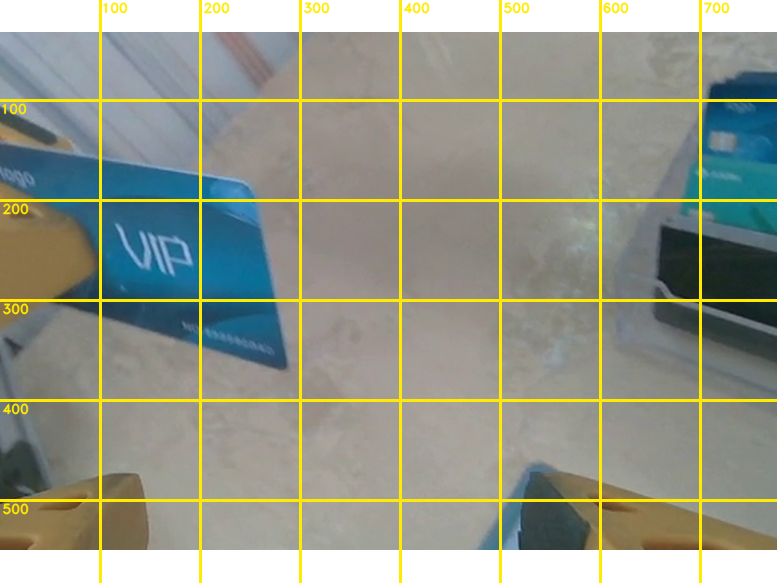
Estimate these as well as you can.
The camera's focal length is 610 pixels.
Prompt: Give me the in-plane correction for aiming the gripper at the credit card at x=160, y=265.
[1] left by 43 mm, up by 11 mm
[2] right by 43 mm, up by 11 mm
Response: 1

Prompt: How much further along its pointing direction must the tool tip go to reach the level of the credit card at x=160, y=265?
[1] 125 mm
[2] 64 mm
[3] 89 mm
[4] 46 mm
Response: 2

